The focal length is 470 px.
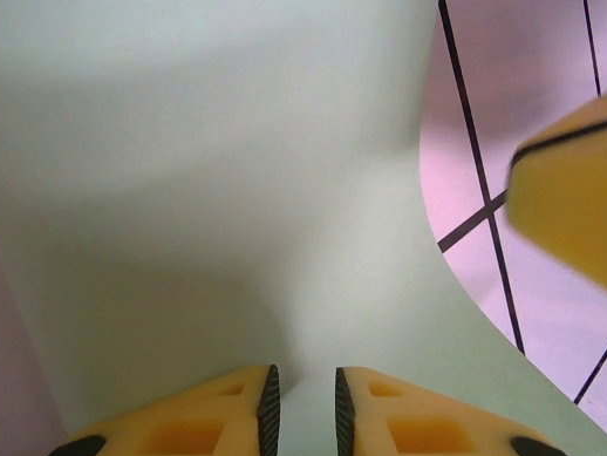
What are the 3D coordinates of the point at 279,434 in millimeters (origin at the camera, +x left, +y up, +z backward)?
(5, -44, -99)

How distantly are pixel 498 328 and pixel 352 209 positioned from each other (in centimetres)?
7.7

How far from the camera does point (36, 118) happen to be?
0.070 m

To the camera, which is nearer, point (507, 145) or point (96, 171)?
point (96, 171)

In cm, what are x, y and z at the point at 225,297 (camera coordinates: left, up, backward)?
(1.5, -1.3, -9.1)

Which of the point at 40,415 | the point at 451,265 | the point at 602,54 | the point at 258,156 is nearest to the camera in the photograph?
the point at 40,415

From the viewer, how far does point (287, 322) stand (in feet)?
0.328

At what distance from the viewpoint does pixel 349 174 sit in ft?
0.360

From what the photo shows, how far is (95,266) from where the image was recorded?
0.248ft

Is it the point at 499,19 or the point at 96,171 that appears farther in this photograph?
the point at 499,19

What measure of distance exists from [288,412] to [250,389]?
0.026m

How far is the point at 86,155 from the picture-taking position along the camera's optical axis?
0.074 m

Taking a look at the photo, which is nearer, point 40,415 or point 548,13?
point 40,415

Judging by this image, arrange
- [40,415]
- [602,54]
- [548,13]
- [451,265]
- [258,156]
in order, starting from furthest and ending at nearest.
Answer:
[602,54] > [548,13] > [451,265] > [258,156] > [40,415]

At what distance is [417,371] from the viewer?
0.419ft

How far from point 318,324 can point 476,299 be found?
64 mm

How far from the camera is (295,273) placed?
0.101 metres

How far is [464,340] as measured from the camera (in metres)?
0.141

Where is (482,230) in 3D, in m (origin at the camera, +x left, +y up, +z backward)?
(-0.056, -0.001, -0.146)

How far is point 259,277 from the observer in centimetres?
9.5

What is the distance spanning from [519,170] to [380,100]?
4.1 centimetres
